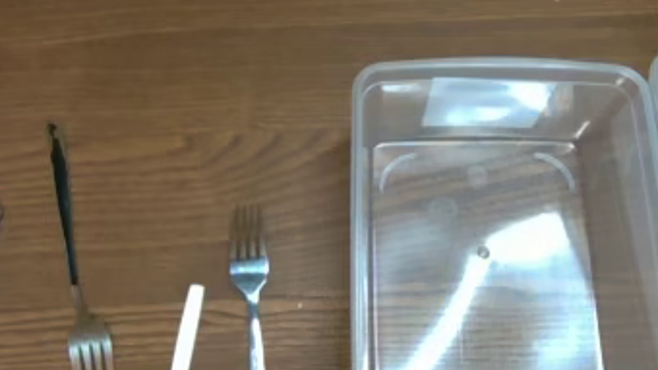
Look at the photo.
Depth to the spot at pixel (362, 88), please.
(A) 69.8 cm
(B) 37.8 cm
B
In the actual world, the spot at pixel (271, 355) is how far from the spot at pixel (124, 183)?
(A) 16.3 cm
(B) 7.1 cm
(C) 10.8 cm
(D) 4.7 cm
A
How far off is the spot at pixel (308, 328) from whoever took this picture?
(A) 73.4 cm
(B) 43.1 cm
B
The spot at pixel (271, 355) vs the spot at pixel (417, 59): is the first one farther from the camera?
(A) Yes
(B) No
B
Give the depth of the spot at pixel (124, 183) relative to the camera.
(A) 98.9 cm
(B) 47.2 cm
B
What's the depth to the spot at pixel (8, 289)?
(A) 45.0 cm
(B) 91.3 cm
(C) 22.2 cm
A
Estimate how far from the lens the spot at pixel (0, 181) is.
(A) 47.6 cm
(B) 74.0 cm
A
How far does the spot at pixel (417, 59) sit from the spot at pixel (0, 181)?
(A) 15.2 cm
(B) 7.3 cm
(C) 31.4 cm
C
